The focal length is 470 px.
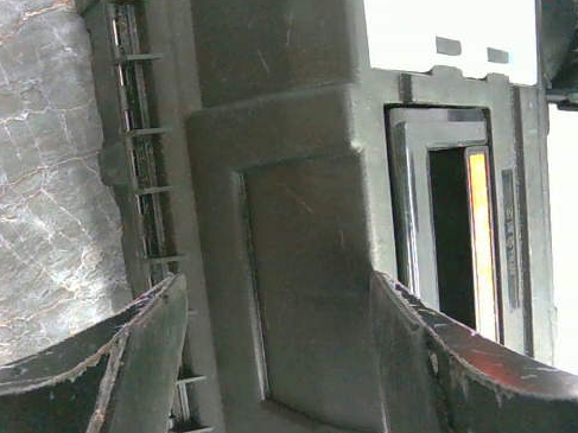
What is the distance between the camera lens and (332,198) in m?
0.15

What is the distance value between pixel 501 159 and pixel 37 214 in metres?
0.25

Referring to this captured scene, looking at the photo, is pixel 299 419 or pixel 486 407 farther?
pixel 299 419

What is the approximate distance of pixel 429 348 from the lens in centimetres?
8.9

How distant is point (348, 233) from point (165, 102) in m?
0.09

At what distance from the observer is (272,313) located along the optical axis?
0.575 ft

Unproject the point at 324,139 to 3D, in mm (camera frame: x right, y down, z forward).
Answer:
(11, -24, 147)

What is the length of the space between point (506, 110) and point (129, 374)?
19.4 centimetres

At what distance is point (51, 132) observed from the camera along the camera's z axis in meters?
0.28

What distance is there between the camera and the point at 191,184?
0.612 ft

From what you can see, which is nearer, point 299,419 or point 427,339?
point 427,339

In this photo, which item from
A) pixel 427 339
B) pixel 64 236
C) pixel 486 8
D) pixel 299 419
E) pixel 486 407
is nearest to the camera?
pixel 486 407

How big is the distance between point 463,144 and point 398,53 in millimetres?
51

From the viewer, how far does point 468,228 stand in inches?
7.47

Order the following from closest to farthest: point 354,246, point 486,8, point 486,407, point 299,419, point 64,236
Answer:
point 486,407 < point 354,246 < point 299,419 < point 486,8 < point 64,236

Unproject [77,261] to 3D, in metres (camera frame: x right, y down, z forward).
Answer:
(-0.131, 0.028, 0.285)

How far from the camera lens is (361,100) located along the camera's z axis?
144 millimetres

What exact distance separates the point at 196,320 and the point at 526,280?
159mm

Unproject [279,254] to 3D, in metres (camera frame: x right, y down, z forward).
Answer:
(-0.004, 0.014, 0.168)

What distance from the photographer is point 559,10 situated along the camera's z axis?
0.27 m

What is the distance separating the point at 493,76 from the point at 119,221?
0.762 feet

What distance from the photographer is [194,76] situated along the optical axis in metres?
0.18
